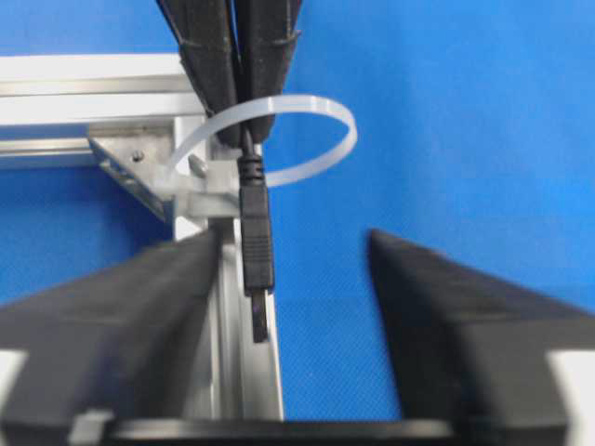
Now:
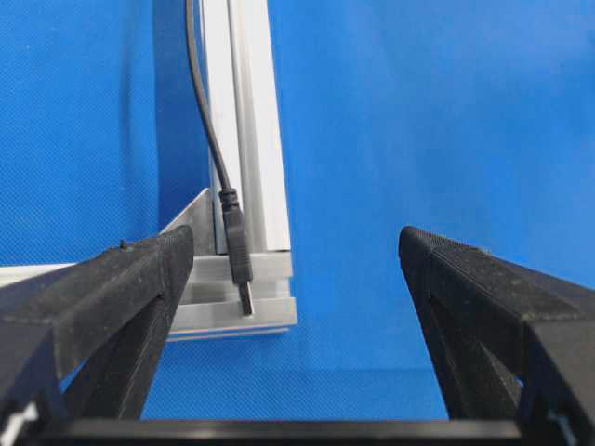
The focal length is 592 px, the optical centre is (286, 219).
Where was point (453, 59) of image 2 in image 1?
out of view
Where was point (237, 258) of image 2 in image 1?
moved
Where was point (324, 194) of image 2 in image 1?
out of view
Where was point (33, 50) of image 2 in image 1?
out of view
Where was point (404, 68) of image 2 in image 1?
out of view
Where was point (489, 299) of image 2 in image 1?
on the gripper
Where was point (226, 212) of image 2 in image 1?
moved
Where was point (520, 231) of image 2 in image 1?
out of view
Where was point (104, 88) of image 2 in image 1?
out of view
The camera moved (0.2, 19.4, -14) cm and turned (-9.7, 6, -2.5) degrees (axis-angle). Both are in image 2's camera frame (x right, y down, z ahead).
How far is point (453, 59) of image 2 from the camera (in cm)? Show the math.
Match in image 1: out of view, so can't triangulate
Estimated depth ≈ 31.0 cm
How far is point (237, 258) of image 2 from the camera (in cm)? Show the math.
Match in image 1: it moved, so can't triangulate
Estimated depth ≈ 21.2 cm
